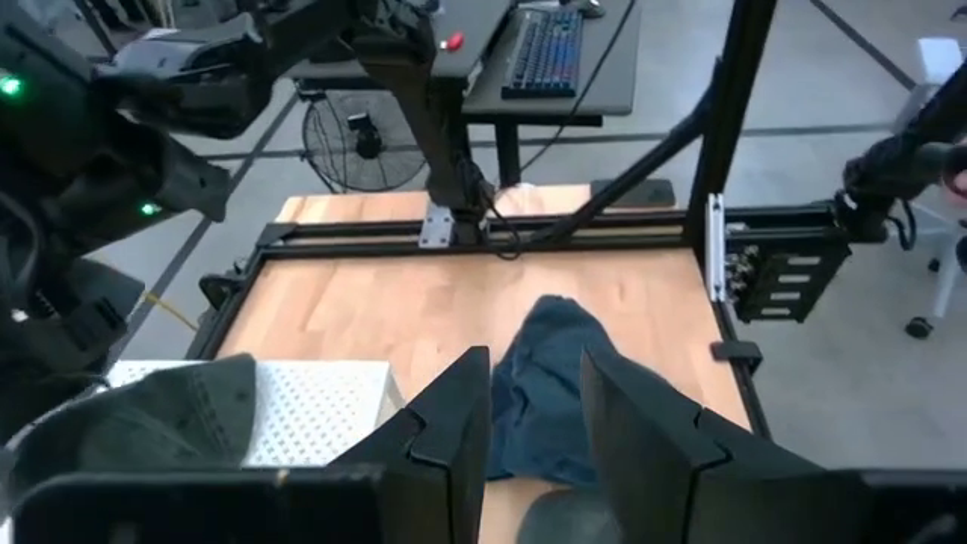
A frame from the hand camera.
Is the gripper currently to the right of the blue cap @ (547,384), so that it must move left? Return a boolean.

False

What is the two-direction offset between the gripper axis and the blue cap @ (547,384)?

Right 0.050 m, then down 0.217 m

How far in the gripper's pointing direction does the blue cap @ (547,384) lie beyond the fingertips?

Roughly 0.334 m

